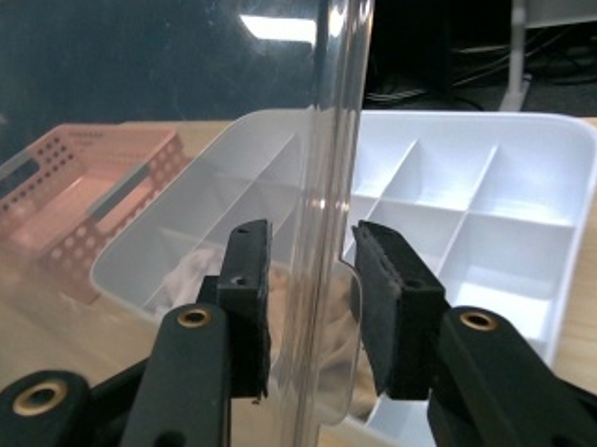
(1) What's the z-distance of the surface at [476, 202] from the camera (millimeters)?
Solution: 294 mm, roughly.
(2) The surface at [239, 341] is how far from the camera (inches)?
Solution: About 3.0 in.
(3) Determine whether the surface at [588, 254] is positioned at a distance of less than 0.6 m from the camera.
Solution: Yes
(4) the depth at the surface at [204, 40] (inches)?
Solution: Close to 6.5 in.
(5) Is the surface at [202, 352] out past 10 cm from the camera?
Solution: No
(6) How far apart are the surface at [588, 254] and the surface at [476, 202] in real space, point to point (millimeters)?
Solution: The distance is about 86 mm.
